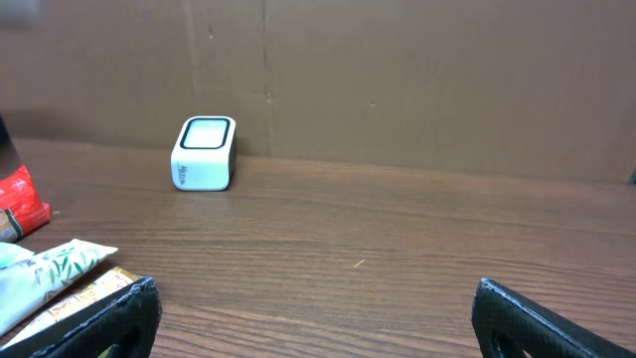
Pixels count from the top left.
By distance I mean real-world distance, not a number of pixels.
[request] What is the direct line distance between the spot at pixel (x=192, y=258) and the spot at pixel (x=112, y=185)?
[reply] 10 in
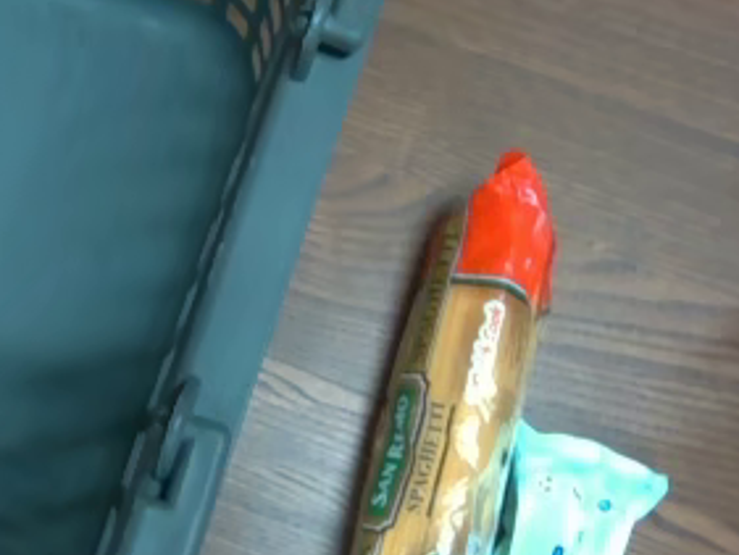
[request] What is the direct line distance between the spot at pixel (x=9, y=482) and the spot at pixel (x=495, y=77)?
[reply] 14 in
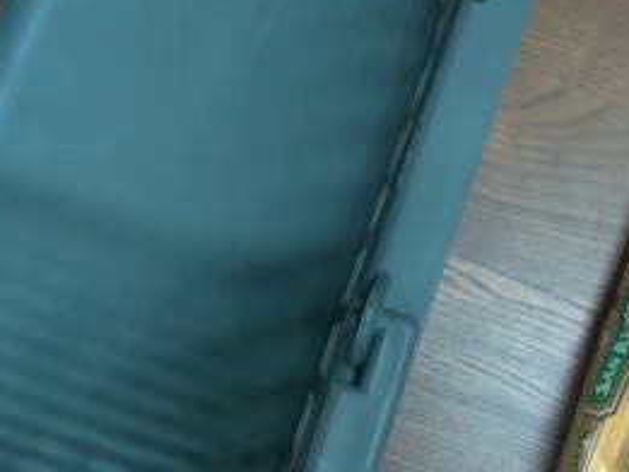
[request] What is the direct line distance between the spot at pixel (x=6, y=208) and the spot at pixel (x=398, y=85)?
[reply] 9 in
